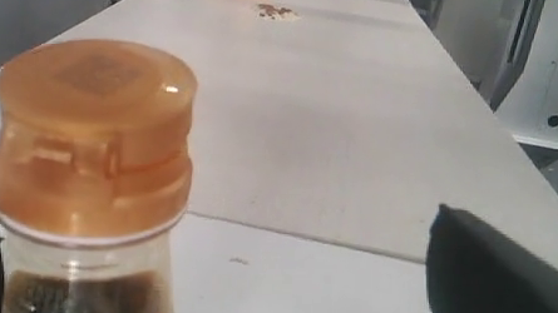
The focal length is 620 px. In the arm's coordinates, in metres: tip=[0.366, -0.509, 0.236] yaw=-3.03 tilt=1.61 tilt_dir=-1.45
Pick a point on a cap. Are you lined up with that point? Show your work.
Cap: at (93, 127)
Where the gripper would land if lowered straight down: below the picture
Error right in the picture ~ -0.025 m
Error up in the picture ~ -0.005 m, ignoring height (the point only appears above the landing spot because of the viewpoint)
Picture right, in the arm's axes = (cos(yaw), sin(yaw)) = (cos(-3.03), sin(-3.03)) = (-0.994, -0.111)
Picture up, in the arm's axes = (-sin(yaw), cos(yaw)) = (0.111, -0.994)
Move = error right * picture right + error up * picture up = -0.025 * (-0.994, -0.111) + (-0.005) * (0.111, -0.994) = (0.024, 0.008) m
Goal = tip + move = (0.366, -0.509) + (0.024, 0.008) = (0.390, -0.501) m
Length of the move = sqrt(0.024**2 + 0.008**2) = 0.025 m
Lined up (within 0.02 m)? 0.025 >= 0.02, so no
